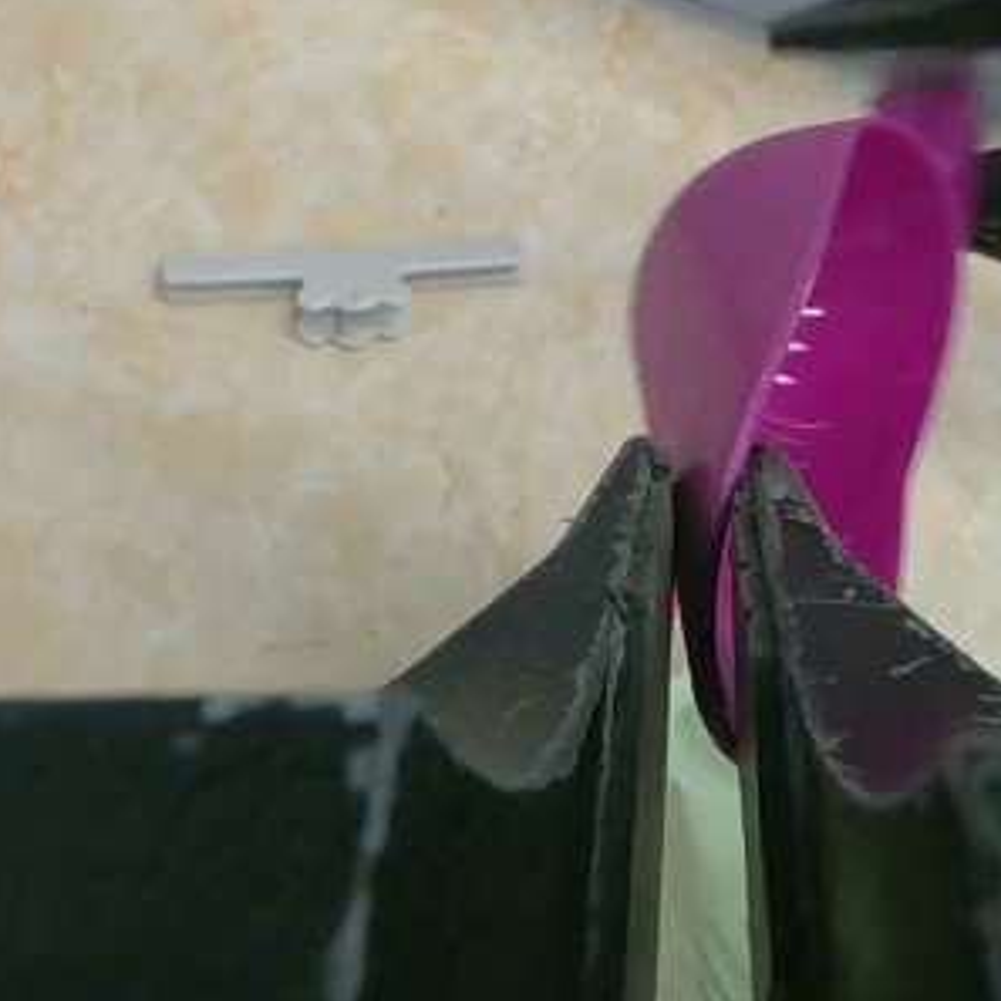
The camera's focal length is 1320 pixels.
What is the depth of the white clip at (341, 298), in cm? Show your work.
True span ≈ 4.0 cm
Edges: (339, 249), (344, 343)
Span in pixels = √((344 - 339)² + (343 - 249)²) = 94 px
Depth = focal length · true span / span in pixels = 1320 · 4.0 / 94 = 56.2 cm
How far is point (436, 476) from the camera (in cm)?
52.3
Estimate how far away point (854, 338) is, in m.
0.22
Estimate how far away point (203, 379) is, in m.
0.52
